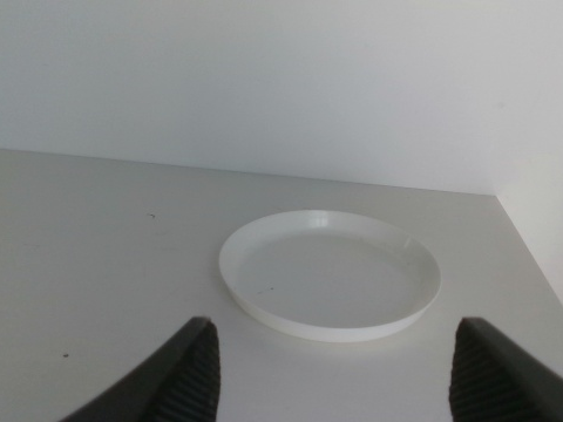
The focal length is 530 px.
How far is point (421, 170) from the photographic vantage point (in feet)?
2.10

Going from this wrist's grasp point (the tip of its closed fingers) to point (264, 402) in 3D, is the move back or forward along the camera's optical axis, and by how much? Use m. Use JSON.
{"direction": "forward", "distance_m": 0.203}

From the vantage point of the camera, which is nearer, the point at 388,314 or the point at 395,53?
the point at 388,314

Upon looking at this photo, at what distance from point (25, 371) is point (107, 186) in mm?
301

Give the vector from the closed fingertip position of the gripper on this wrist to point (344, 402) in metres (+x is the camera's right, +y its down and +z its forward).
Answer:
(0.026, 0.085, 0.206)

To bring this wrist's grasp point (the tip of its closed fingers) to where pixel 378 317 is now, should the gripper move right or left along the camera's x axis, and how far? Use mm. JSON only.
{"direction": "right", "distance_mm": 62}

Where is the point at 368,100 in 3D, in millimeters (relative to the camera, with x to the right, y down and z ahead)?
(101, -128, 608)

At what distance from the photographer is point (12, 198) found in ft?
1.85

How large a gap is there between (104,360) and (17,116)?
446 millimetres

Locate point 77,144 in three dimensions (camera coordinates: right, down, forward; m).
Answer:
(-0.256, -0.084, 0.683)

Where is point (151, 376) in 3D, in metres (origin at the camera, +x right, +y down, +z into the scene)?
(-0.021, 0.027, 0.088)

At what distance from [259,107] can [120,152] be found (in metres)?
0.19

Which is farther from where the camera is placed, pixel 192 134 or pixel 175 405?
pixel 192 134

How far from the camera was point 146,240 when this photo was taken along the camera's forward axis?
0.50m

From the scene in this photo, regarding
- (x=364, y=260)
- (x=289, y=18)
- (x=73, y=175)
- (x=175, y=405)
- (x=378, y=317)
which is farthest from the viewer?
(x=73, y=175)

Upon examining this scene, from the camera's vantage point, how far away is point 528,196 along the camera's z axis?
2.088ft

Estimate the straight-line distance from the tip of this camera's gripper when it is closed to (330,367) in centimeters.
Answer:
24.6

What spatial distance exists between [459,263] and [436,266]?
5.8 cm

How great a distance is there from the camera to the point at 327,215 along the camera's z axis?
532mm

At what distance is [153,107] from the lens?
2.126 feet

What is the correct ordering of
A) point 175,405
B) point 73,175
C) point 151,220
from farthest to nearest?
point 73,175 → point 151,220 → point 175,405

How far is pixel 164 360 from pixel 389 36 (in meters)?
0.55

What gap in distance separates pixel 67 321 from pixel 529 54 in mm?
519

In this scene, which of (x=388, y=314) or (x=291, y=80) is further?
(x=291, y=80)

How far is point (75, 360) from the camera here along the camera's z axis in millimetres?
347

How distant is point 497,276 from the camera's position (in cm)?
47.0

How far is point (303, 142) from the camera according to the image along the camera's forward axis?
64.2cm
